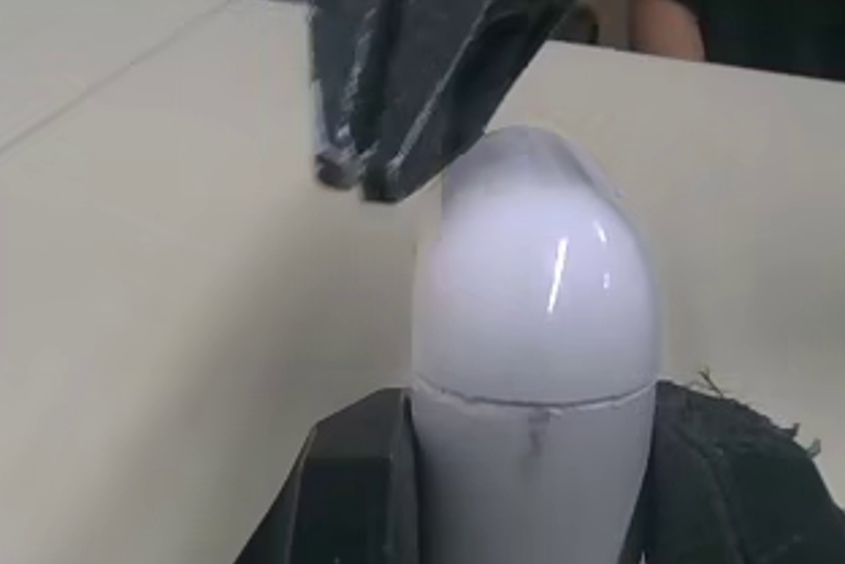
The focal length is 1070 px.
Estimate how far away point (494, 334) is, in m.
0.079
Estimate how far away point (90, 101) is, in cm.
46.2
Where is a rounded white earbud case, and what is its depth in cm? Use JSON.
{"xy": [534, 299], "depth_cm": 7.9}
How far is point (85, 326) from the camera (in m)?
0.309
